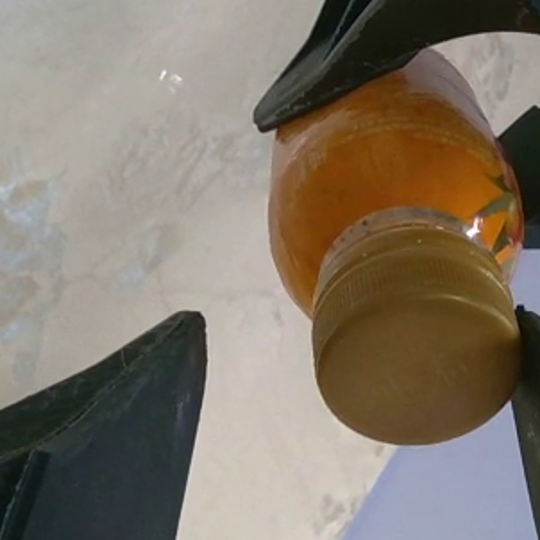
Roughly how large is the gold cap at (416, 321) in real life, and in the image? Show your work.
True size ≈ 4.2 cm
Endpoints: (416, 226), (416, 444)
Size in pixels = 444 - 226 = 218 px
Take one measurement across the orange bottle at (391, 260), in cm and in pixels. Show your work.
True size ≈ 5.7 cm
Endpoints: (292, 296), (521, 215)
Size in pixels = sqrt((521 - 292)^2 + (296 - 215)^2) = 243 px
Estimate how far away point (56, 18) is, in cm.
36.8
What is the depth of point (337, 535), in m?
0.65
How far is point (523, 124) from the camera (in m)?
0.23
